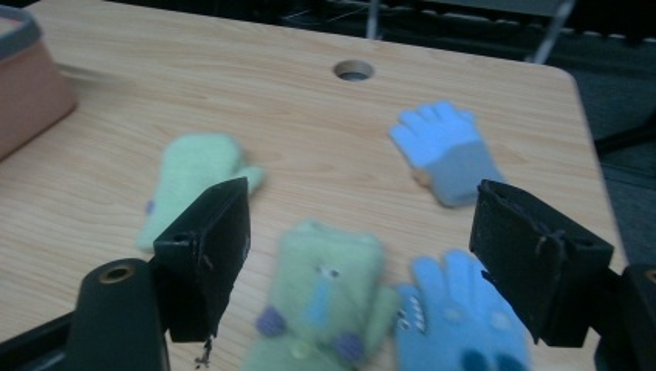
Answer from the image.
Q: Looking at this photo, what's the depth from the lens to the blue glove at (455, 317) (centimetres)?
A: 20.0 centimetres
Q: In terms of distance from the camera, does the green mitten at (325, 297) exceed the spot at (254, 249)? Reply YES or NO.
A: NO
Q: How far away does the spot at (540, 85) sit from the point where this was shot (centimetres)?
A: 38.3 centimetres
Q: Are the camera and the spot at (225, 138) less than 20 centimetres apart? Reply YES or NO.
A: NO
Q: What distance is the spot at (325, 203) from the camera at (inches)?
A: 10.7 inches
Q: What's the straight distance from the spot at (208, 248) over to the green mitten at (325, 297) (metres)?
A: 0.140 metres
